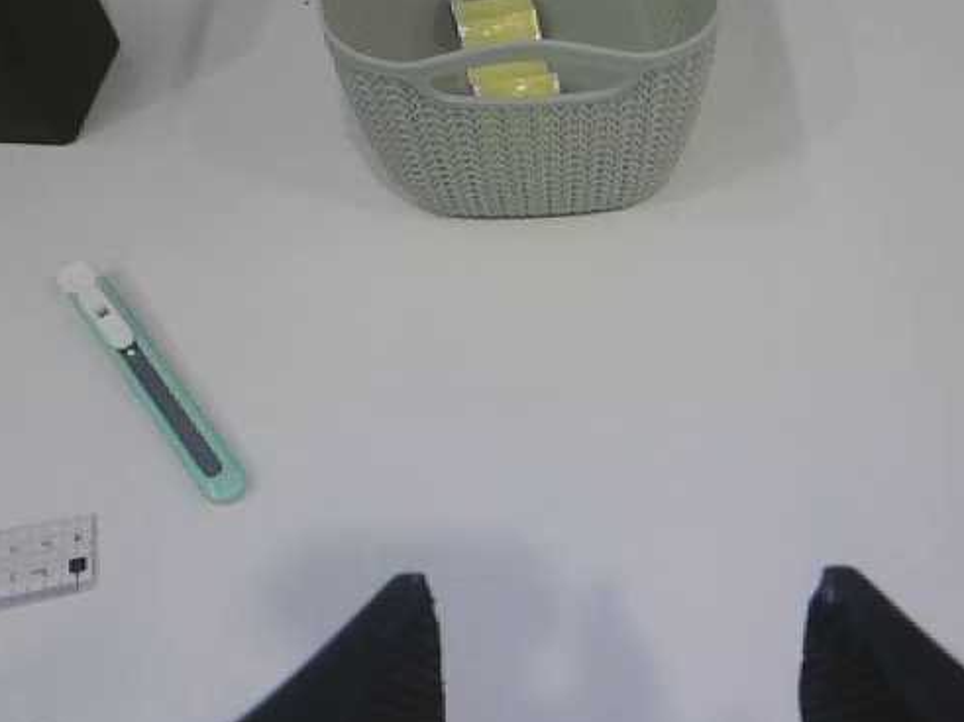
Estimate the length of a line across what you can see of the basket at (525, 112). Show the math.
Physical size ~ 13.6 cm
Edges: (344, 91), (703, 91)
Size in pixels = 703 - 344 = 359 px
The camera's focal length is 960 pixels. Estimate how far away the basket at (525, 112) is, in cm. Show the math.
Depth = focal length * physical size / size in pixels = 960 * 13.6 / 359 = 36.4 cm
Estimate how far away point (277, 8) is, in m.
0.491
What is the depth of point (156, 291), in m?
0.394
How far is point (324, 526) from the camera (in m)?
0.341
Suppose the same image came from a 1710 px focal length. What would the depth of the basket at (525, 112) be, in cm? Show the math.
Depth = focal length * physical size / size in pixels = 1710 * 13.6 / 359 = 64.8 cm
